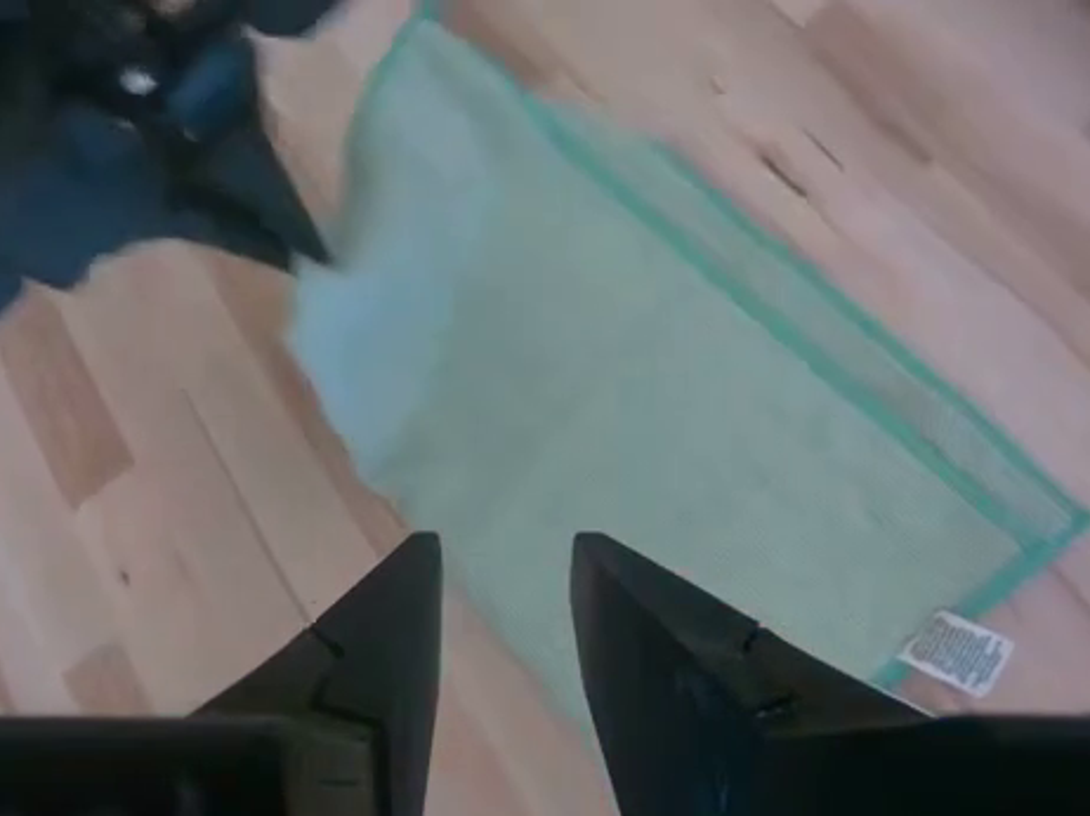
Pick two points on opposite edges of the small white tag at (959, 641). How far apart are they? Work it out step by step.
Real span: about 2.6 cm
Edge pixels: (941, 679), (970, 620)
Apparent span = sqrt((970 - 941)^2 + (679 - 620)^2) = 66 px
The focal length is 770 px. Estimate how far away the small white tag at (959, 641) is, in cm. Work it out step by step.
Distance from the camera = focal length * real span / apparent span = 770 * 2.6 / 66 = 30.3 cm
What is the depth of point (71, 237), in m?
0.247
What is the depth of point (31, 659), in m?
0.405
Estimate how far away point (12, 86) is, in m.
0.202
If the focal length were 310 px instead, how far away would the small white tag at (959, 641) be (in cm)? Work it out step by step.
Distance from the camera = focal length * real span / apparent span = 310 * 2.6 / 66 = 12.2 cm
